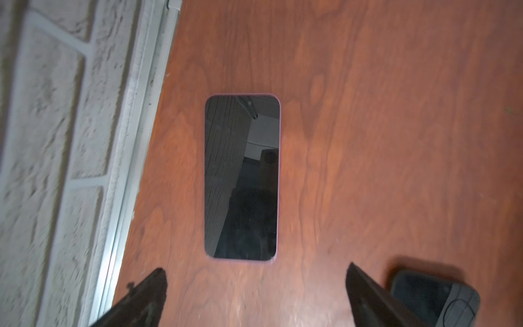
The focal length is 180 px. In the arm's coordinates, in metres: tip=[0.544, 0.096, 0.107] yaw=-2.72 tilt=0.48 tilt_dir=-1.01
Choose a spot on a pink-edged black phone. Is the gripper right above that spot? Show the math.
Pink-edged black phone: at (242, 178)
Going straight down, the gripper lands at: (264, 223)
Error right in the picture ~ -0.021 m
Error up in the picture ~ 0.042 m
Picture right, in the arm's axes = (cos(yaw), sin(yaw)) = (cos(-2.72), sin(-2.72)) = (-0.912, -0.409)
Picture up, in the arm's axes = (-sin(yaw), cos(yaw)) = (0.409, -0.912)
Move = error right * picture right + error up * picture up = -0.021 * (-0.912, -0.409) + 0.042 * (0.409, -0.912) = (0.036, -0.030) m
Goal = tip + move = (0.544, 0.096) + (0.036, -0.030) = (0.580, 0.066) m
Length of the move = sqrt(0.036**2 + (-0.030)**2) = 0.047 m
Lined up (within 0.02 m)? 0.047 >= 0.02, so no
